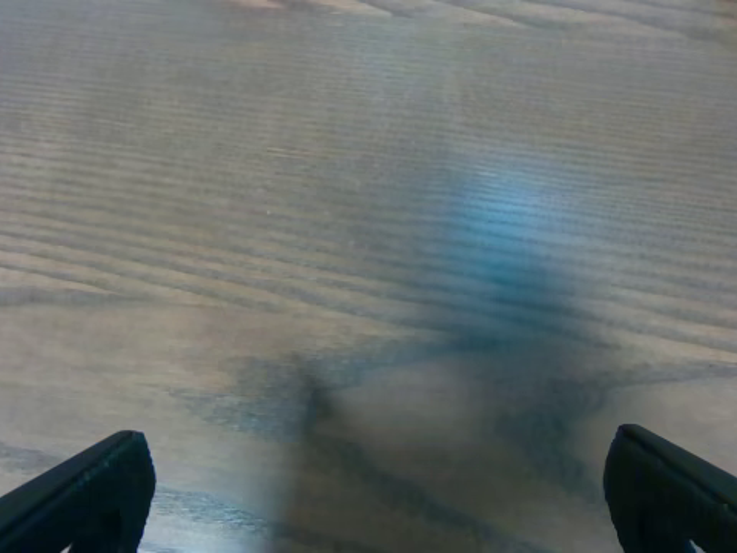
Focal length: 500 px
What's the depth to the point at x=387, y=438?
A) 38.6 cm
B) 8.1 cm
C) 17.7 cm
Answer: C)
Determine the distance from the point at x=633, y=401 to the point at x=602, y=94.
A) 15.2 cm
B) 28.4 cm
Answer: A)
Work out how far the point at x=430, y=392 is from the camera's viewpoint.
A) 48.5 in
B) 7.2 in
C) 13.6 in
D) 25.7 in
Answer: B)
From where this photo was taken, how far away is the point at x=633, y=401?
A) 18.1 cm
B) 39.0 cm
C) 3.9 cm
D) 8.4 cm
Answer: A)
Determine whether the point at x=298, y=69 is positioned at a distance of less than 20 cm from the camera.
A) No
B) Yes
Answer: A)
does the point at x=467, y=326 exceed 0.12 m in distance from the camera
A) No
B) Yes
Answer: B)
